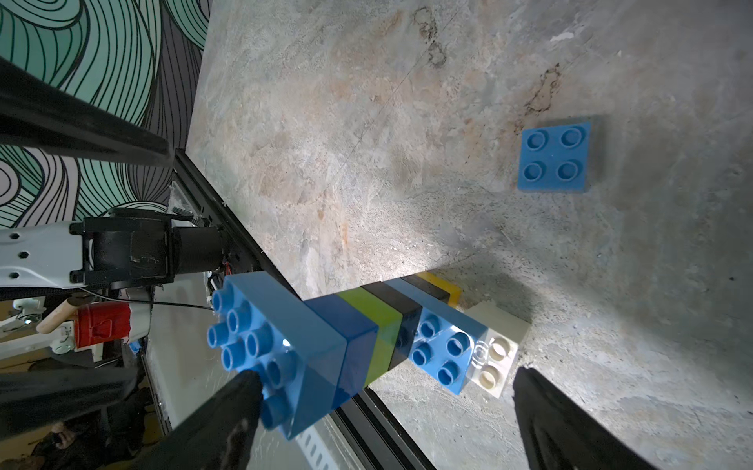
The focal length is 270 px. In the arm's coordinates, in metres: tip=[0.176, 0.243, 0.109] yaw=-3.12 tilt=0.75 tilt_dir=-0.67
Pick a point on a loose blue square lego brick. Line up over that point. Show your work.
Loose blue square lego brick: pixel (554, 156)
Where the gripper would land: (441, 337)
Error right in the image ~ 0.046 m
Error up in the image ~ 0.089 m
Image right, in the arm's axes = (cos(yaw), sin(yaw)) = (cos(-3.12), sin(-3.12)) = (-1.000, -0.022)
Image up, in the arm's axes = (-sin(yaw), cos(yaw)) = (0.022, -1.000)
Move = error right * image right + error up * image up = 0.046 * (-1.000, -0.022) + 0.089 * (0.022, -1.000) = (-0.044, -0.090) m
Goal = tip + move = (0.176, 0.243) + (-0.044, -0.090) = (0.132, 0.153) m
Length of the move = sqrt((-0.044)**2 + (-0.090)**2) = 0.100 m
Lined up before the move (within 0.02 m)? 0.100 >= 0.02, so no
